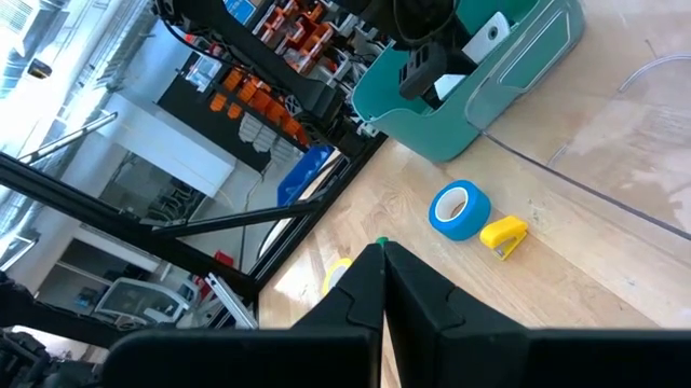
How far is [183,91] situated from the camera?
161.66 inches

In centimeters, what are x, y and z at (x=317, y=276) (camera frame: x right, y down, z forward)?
(-4.7, 13.1, 56.6)

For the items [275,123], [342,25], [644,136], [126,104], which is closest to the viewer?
[644,136]

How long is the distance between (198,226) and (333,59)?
1.806m

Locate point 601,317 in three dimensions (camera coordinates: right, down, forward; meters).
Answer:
(0.172, 0.082, 0.234)

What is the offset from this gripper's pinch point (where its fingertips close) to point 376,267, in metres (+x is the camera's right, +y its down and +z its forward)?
(-0.004, -0.001, -0.024)

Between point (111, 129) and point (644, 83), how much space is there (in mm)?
5228

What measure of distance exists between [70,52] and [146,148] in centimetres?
129.4

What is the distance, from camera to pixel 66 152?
420.7 cm

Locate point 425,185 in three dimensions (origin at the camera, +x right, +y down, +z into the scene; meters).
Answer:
(0.106, -0.013, 0.470)

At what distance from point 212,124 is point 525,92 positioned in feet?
14.373

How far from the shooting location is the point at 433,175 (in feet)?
1.543

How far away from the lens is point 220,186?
15.818 ft

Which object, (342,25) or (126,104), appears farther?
(126,104)

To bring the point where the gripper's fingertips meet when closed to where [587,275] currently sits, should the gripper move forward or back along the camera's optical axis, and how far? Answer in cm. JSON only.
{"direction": "forward", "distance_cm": 14.5}

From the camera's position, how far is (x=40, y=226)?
4301mm

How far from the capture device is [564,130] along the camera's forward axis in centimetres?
34.2

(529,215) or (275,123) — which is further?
(275,123)

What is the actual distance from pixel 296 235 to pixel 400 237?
0.941 ft

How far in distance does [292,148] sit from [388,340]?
8.368 feet

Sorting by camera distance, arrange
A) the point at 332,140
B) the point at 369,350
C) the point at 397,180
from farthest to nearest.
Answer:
1. the point at 332,140
2. the point at 397,180
3. the point at 369,350

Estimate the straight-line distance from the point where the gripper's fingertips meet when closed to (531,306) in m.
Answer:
0.224

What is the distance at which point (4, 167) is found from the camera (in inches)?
20.74

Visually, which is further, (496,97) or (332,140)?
(332,140)

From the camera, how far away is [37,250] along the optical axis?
4352 millimetres

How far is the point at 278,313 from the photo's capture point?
604 mm

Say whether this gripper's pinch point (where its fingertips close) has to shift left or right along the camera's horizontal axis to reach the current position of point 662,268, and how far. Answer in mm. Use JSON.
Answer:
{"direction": "right", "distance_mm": 192}
